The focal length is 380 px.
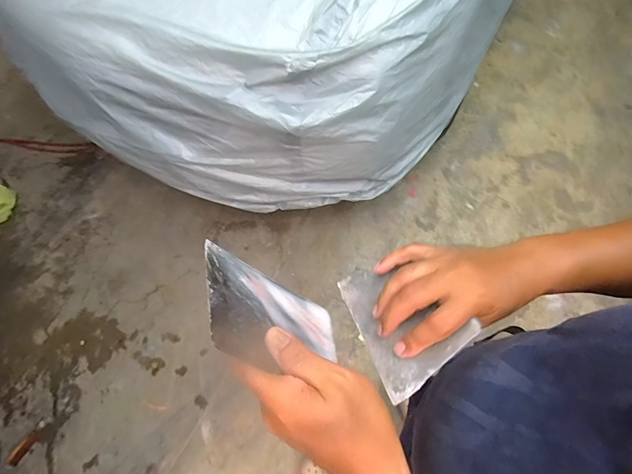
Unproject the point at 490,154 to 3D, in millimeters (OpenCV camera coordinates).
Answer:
(811, -379, 1684)

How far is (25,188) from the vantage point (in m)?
2.028

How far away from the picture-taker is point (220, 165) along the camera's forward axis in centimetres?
119.7

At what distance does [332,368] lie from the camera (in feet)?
0.855

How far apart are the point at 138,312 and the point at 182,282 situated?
7.94 inches

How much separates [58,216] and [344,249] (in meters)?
1.283

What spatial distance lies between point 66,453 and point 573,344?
67.37 inches

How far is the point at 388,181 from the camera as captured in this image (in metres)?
1.305

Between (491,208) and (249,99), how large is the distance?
113.6cm

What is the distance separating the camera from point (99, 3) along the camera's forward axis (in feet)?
3.388

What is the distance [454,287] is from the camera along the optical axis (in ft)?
1.048

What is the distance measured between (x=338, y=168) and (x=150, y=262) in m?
0.968

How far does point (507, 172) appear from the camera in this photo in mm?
1638

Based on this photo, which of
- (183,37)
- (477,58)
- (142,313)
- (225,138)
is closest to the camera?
(183,37)

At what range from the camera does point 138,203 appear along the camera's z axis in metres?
1.769

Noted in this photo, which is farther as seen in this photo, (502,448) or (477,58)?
(477,58)

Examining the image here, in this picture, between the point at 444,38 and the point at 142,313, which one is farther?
the point at 142,313

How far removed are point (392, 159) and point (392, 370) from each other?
0.976 m

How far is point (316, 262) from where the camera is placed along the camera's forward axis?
158.6cm

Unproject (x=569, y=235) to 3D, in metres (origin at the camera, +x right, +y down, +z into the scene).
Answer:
(0.262, -0.002, 0.370)

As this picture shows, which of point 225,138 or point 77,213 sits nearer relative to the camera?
point 225,138

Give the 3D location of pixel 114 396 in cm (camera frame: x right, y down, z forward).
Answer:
(-74.4, 59.4, 146.3)

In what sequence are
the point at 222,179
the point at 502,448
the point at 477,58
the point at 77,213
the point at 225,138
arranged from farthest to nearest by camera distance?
the point at 77,213 > the point at 477,58 > the point at 222,179 > the point at 225,138 > the point at 502,448
